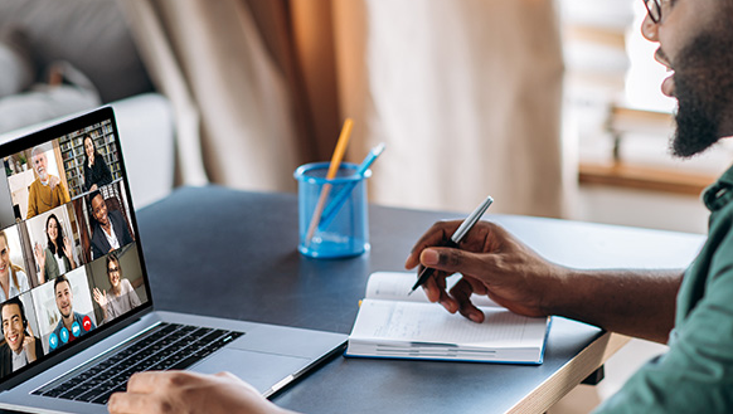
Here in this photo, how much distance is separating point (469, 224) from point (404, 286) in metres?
0.12

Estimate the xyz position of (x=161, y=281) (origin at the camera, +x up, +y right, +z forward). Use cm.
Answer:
(-10, -28, 146)

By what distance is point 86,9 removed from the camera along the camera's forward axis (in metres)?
2.95

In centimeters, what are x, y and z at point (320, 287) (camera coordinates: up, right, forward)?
(-11, -6, 142)

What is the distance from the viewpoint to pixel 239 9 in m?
2.72

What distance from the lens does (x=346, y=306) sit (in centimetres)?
136

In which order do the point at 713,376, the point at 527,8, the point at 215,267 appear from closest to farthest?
the point at 713,376
the point at 215,267
the point at 527,8

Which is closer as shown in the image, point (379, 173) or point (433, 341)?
point (433, 341)

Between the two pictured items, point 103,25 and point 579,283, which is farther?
point 103,25

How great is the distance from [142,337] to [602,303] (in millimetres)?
556

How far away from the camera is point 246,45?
107 inches

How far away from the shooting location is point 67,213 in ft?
3.91

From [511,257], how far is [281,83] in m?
1.57

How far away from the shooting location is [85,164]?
4.00 ft

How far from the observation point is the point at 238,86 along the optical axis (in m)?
2.73

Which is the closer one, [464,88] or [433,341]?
[433,341]

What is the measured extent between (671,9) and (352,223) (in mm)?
615

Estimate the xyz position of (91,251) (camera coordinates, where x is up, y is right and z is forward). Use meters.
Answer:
(-0.05, -0.32, 1.22)

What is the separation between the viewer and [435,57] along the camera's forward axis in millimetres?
2608

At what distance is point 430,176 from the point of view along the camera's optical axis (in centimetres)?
268

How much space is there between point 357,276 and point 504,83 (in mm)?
1228

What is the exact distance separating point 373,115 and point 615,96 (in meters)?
0.66

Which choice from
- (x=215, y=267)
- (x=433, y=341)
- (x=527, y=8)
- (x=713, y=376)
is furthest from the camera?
(x=527, y=8)
